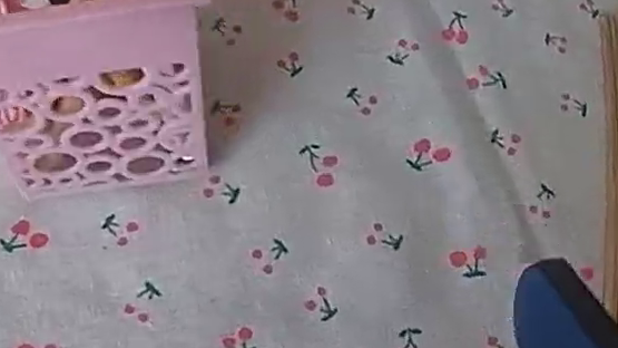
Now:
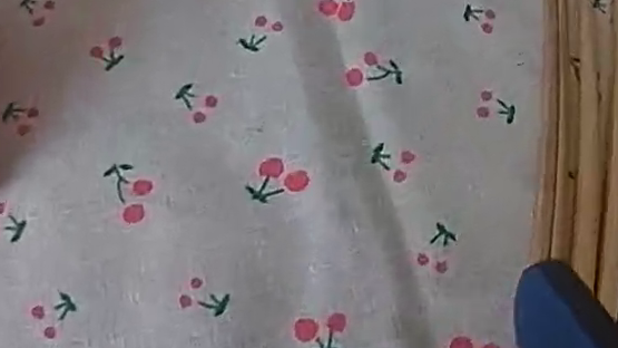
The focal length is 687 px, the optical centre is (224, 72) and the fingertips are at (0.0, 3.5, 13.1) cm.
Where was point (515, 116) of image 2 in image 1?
[587, 111]
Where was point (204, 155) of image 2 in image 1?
[372, 138]
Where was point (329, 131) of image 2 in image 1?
[460, 120]
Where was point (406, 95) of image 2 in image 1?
[511, 96]
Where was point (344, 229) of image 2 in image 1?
[478, 188]
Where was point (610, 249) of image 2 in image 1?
out of view
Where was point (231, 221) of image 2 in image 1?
[397, 183]
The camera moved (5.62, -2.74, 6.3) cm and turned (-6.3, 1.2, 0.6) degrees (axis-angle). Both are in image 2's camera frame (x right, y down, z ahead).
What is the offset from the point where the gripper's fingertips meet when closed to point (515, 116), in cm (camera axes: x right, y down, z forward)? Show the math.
Match in image 1: (587, 111)
Lens distortion: significant, but it mostly cancels in the depth
With the camera's turn undone = (587, 111) rotated by (6.3, -1.2, -0.6) degrees = (569, 32)
Parallax in y = 32 − 116 = -84 px
Pixels from centre = 32 − 72 = -40 px
Depth = (focal length × move down − pixels from centre × move ahead) ÷ parallax = (687 × (-2.74) − (-40) × 6.3) ÷ (-84) = (-1882.38 − (-252)) ÷ (-84) = -1630.38 ÷ (-84) = 19.4 cm
Right of the camera ≈ 8.8 cm
Down from the camera ≈ 1.3 cm
Offset = (right, down, depth) − fingertips = (8.8, 1.3, 19.4) − (0.0, 3.5, 13.1) = (8.8, -2.2, 6.3) cm
Between the fingers? no
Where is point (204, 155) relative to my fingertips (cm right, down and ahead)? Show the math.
Match in image 1: (372, 138)
Lens distortion: small
With the camera's turn undone = (372, 138) rotated by (6.3, -1.2, -0.6) degrees = (357, 61)
Parallax in x = 357 − 204 = 153 px
Pixels from centre = 357 − 224 = 133 px
Depth = (focal length × move right − pixels from centre × move ahead) ÷ parallax = (687 × 5.62 − 133 × 6.3) ÷ 153 = (3860.94 − 837.9) ÷ 153 = 3023.04 ÷ 153 = 19.8 cm
Right of the camera = (x − centre x) × depth ÷ focal length = (204 − 224) × 19.8 ÷ 687 = -0.6 cm
Down from the camera = (y − centre y) × depth ÷ focal length = (155 − 72) × 19.8 ÷ 687 = 2.4 cm
Offset = (right, down, depth) − fingertips = (-0.6, 2.4, 19.8) − (0.0, 3.5, 13.1) = (-0.6, -1.1, 6.7) cm
Between the fingers? no
